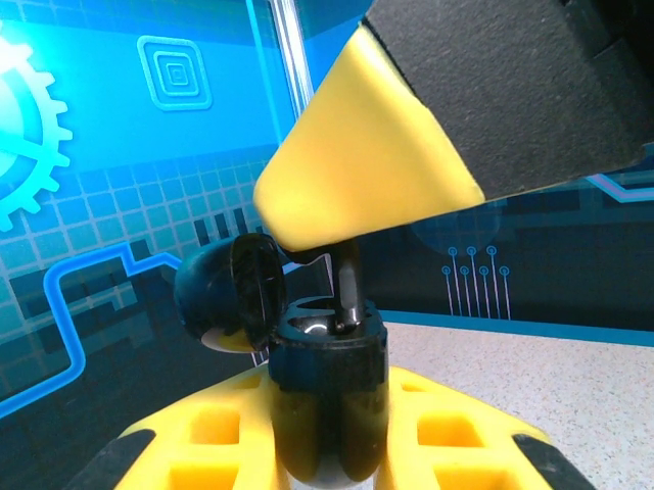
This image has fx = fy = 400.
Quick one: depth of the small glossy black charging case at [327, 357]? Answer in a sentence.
That's 5.9 centimeters.
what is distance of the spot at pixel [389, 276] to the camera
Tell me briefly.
87.2 centimeters.
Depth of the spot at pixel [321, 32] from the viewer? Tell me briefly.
Roughly 79.1 centimeters.
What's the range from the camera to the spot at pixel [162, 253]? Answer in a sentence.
It's 62.0 centimeters away.
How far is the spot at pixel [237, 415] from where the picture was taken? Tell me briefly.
Approximately 6.6 centimeters.
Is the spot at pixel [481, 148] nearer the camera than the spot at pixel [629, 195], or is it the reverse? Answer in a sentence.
The spot at pixel [481, 148] is closest.
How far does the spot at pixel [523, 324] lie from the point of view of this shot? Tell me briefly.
About 70.4 centimeters from the camera.
